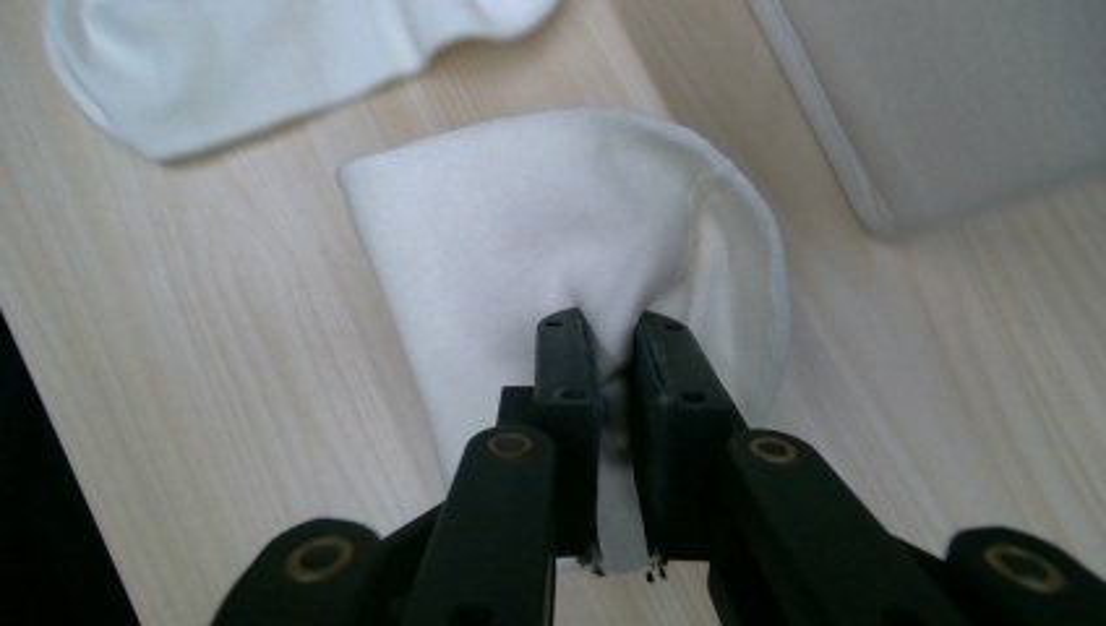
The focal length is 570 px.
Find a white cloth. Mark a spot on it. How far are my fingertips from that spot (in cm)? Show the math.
Where the fingertips would meet: at (597, 346), depth ≈ 11.2 cm
White cloth: at (538, 215), depth ≈ 10.4 cm
Ahead = object depth - fingertip depth = 10.4 - 11.2 = -0.8 cm
Right of the fingertips ≈ -1.1 cm
Down from the fingertips ≈ -2.4 cm
Distance = sqrt(ahead^2 + right^2 + down^2) = sqrt((-0.8)^2 + (-1.1)^2 + (-2.4)^2) = 2.8 cm
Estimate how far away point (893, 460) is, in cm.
17.0
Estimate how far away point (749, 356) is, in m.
0.111
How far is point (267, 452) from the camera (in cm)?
16.8
